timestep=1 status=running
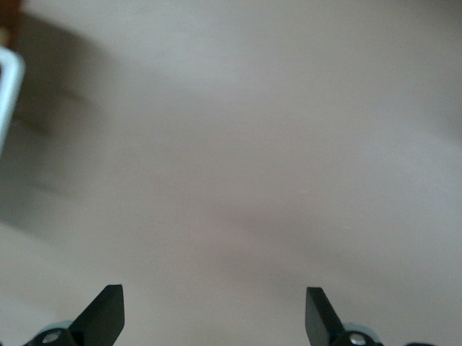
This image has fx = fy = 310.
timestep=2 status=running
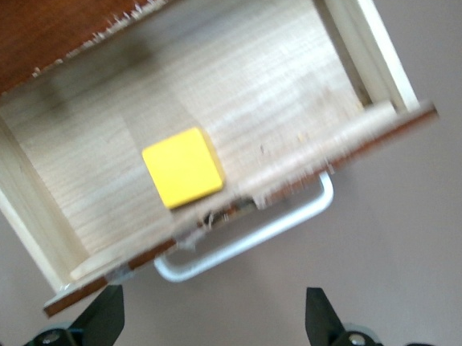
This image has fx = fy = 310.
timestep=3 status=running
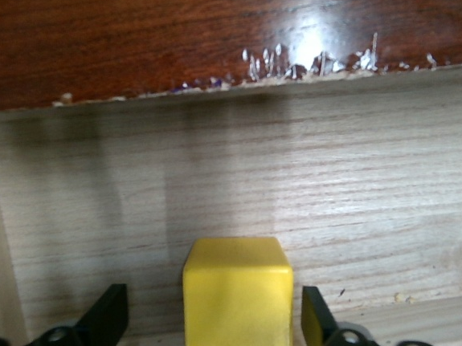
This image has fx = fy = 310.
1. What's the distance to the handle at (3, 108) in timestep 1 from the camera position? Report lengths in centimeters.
Somewhere near 38.4 cm.
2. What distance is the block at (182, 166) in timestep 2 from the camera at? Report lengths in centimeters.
24.0 cm.
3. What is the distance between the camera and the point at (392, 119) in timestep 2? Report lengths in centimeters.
21.5 cm, roughly.
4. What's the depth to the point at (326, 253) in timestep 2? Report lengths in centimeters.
40.6 cm or so.
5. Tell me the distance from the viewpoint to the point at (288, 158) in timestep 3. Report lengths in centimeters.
It's about 18.1 cm away.
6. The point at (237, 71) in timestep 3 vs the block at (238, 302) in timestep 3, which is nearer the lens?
The nearer one is the point at (237, 71) in timestep 3.
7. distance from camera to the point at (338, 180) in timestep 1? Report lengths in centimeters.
Roughly 50.7 cm from the viewpoint.
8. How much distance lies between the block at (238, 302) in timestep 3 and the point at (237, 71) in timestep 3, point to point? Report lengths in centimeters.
Somewhere around 9.9 cm.
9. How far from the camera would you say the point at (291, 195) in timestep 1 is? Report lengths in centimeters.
That's 51.7 cm.
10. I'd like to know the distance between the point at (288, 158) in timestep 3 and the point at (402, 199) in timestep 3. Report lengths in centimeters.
Straight line: 7.4 cm.
